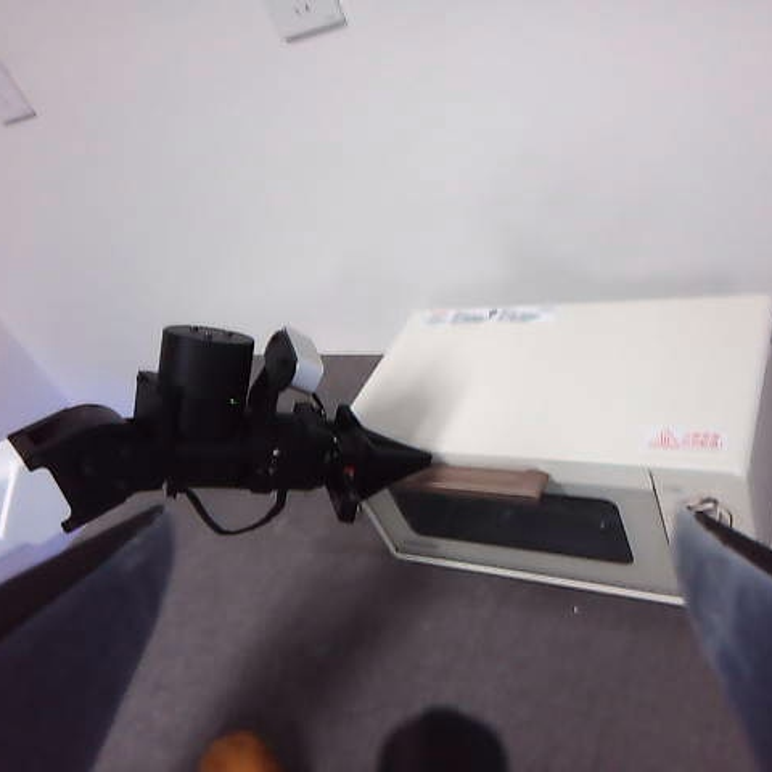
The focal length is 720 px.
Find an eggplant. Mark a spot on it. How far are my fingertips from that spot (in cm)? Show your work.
Where the fingertips would meet: at (432, 523), depth ≈ 13.4 cm
Eggplant: at (444, 745), depth ≈ 62.1 cm
Ahead = object depth − fingertip depth = 62.1 − 13.4 = 48.7 cm
Right of the fingertips ≈ 1.0 cm
Down from the fingertips ≈ 28.3 cm
Distance = √(ahead² + right² + down²) = √(48.7² + 1.0² + 28.3²) = 56.3 cm
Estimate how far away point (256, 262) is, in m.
1.11
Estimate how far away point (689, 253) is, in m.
0.82
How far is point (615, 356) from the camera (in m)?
0.62
